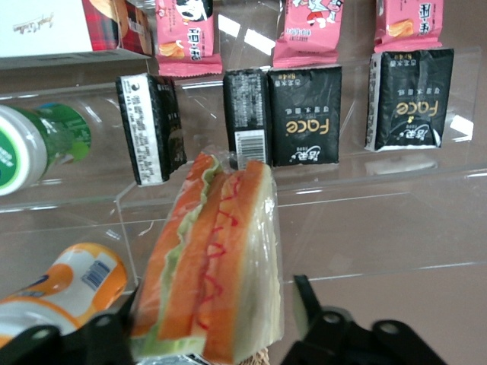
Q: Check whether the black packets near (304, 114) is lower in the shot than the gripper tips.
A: No.
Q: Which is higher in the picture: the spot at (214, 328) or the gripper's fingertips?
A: The gripper's fingertips.
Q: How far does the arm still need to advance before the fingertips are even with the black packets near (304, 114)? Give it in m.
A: Approximately 0.075 metres.
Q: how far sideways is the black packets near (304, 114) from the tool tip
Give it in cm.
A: 5.2 centimetres right.
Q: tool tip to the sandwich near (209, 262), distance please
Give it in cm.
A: Approximately 2.9 centimetres.
